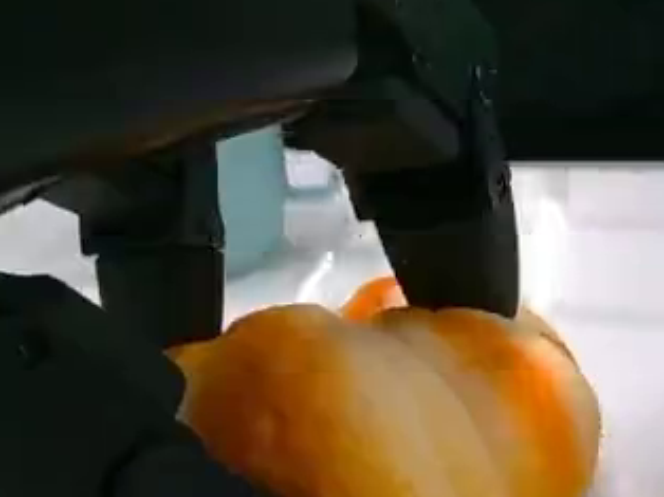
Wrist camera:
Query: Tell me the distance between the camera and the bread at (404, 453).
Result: Approx. 12.1 centimeters
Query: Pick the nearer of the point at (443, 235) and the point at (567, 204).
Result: The point at (443, 235)
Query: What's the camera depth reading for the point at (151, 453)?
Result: Approx. 9.2 centimeters
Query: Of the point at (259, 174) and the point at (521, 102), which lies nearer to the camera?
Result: The point at (259, 174)
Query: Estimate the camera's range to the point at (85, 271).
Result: Approx. 34.1 centimeters
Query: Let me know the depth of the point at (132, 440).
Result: Approx. 9.3 centimeters
